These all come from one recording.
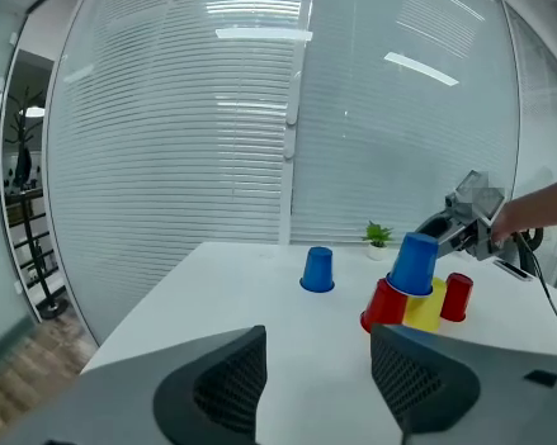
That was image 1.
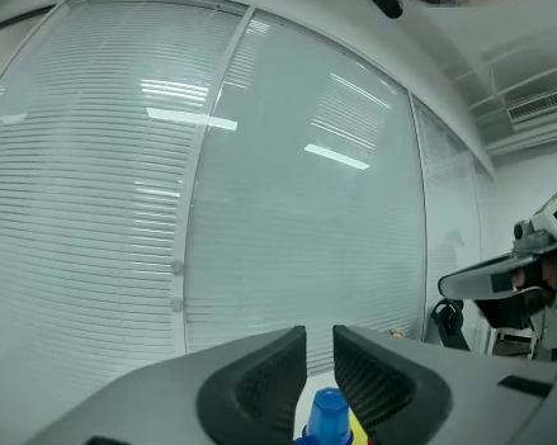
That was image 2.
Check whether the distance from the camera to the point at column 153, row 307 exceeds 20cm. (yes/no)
Yes
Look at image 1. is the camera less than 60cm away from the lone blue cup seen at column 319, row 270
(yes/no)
Yes
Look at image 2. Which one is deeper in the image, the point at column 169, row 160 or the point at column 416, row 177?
point at column 416, row 177
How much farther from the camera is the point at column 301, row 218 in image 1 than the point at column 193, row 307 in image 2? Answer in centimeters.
12
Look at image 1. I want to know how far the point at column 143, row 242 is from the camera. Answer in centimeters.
62
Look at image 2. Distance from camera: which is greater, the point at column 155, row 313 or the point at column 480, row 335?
point at column 480, row 335
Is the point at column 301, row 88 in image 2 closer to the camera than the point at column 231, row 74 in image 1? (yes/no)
No
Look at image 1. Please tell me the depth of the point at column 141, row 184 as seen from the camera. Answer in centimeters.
58
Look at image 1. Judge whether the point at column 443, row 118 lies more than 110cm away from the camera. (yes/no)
No
